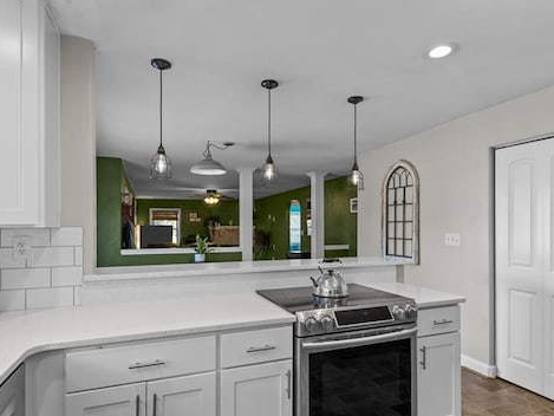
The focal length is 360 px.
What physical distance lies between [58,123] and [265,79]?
4.51 feet

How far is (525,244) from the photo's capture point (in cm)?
289

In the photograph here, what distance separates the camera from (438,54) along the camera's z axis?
7.33 feet

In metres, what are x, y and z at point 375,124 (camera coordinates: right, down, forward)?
(1.02, -0.86, 3.80)

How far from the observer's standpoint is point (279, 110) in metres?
3.38

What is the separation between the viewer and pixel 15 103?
1.57 metres

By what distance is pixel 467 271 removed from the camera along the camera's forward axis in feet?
11.0

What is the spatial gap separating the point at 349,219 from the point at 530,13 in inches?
217

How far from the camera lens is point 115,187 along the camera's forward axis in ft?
17.6

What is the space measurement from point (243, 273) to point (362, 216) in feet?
10.8

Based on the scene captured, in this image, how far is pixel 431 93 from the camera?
2.92 meters

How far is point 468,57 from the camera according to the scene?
2.29 metres

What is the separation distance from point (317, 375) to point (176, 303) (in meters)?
0.87

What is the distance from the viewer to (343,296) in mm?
2070

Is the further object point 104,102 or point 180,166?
point 180,166

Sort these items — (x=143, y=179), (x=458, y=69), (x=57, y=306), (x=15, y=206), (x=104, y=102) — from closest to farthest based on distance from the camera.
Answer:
(x=15, y=206) < (x=57, y=306) < (x=458, y=69) < (x=104, y=102) < (x=143, y=179)

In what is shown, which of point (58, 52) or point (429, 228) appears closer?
point (58, 52)

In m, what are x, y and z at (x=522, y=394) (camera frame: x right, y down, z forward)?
(1.93, 1.46, 2.78)

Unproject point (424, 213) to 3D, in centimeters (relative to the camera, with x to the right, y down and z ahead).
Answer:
(161, 6, 394)

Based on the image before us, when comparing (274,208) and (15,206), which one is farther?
(274,208)

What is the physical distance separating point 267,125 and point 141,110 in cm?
126

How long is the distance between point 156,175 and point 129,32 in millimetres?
918

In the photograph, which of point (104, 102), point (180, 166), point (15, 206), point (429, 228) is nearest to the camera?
point (15, 206)
